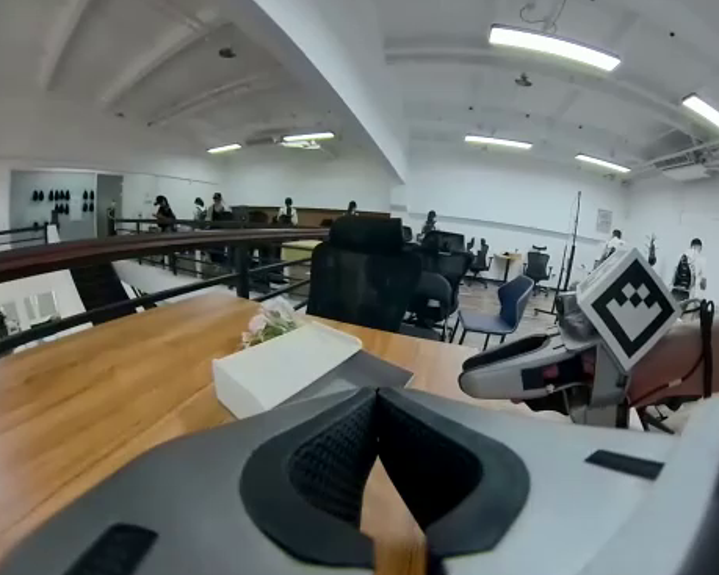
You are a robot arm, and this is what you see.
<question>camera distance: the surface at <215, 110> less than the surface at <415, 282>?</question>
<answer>Nope.</answer>
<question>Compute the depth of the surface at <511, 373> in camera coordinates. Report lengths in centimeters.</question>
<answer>17 cm.</answer>
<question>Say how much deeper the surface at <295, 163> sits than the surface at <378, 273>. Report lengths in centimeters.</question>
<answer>441 cm.</answer>
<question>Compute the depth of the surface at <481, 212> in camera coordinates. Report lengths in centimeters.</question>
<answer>470 cm.</answer>
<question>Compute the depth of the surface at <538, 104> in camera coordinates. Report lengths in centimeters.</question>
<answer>253 cm.</answer>
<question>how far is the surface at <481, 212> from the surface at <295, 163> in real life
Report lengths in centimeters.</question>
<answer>463 cm.</answer>
